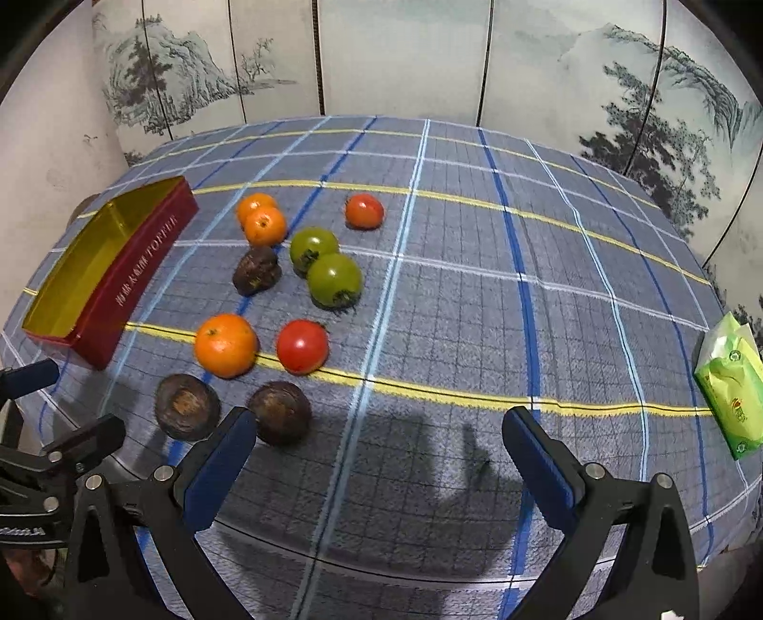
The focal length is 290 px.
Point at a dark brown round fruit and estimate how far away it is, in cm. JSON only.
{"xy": [258, 270], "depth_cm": 19.3}
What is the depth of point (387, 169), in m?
0.333
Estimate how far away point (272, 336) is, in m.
0.188
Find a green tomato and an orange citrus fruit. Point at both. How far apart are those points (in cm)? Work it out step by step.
Green tomato: at (335, 278), depth ≈ 18.1 cm
Orange citrus fruit: at (226, 345), depth ≈ 15.3 cm
Offset across the image ≈ 7.3 cm
Depth offset = 18.1 - 15.3 = 2.8 cm
Total distance = √(offset across the image² + depth offset²) = √(7.3² + 2.8²) = 7.8 cm
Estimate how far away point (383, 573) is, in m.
0.107
